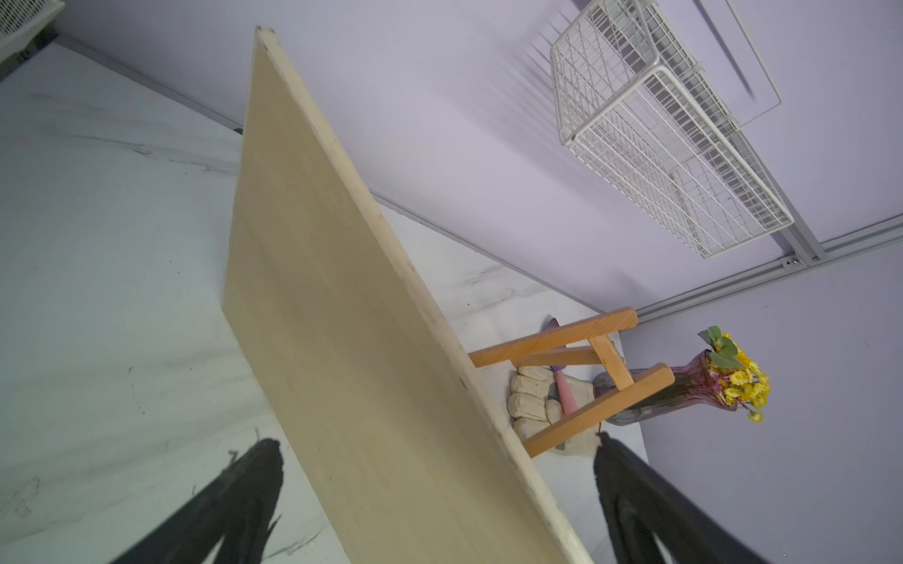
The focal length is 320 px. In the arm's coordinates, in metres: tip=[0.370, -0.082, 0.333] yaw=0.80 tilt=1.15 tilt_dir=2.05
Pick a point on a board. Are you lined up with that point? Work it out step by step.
Board: at (428, 484)
Spot straight below the gripper: (262, 485)
Offset right in the picture ≈ 0.040 m
Offset up in the picture ≈ -0.004 m
Picture right, in the arm's axes = (cos(yaw), sin(yaw)) = (cos(0.80), sin(0.80)) = (0.697, 0.717)
Picture up, in the arm's axes = (-sin(yaw), cos(yaw)) = (-0.717, 0.697)
Move = offset right × picture right + offset up × picture up = 0.040 × (0.697, 0.717) + (-0.004) × (-0.717, 0.697) = (0.031, 0.026) m
Goal = tip + move = (0.370, -0.082) + (0.031, 0.026) = (0.401, -0.056) m
Length of the move = √(0.031² + 0.026²) = 0.040 m
Lined up (within 0.02 m)? 0.040 ≥ 0.02, so no
